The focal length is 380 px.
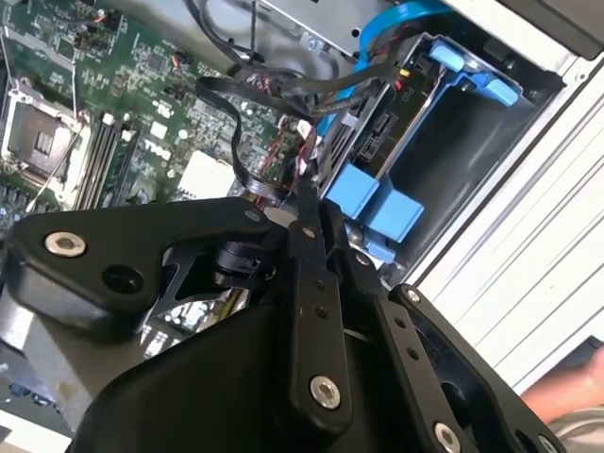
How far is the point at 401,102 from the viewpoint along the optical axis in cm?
19.5

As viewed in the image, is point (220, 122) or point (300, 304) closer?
point (300, 304)

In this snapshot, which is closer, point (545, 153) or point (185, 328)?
point (545, 153)

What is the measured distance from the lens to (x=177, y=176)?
36.3 cm

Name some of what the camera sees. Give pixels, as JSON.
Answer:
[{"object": "flat black disk wire", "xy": [236, 133]}]

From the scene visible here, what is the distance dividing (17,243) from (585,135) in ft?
1.33

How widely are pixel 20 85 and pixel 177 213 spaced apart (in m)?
0.35

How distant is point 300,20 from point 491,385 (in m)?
0.22

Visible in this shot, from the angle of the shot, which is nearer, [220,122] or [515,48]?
[515,48]

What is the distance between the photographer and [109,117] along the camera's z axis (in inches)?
12.92

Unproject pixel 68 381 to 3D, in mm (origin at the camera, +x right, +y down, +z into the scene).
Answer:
(-39, 27, 62)

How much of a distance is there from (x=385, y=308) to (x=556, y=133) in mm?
325

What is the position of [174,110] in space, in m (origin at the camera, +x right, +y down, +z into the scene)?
(-0.115, -0.104, 0.339)

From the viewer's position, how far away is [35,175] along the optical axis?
37.5 centimetres

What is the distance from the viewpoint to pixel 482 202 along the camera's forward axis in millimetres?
197

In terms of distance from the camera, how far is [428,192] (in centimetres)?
25.5

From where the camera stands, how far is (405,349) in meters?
0.08

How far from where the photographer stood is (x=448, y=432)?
2.65 inches
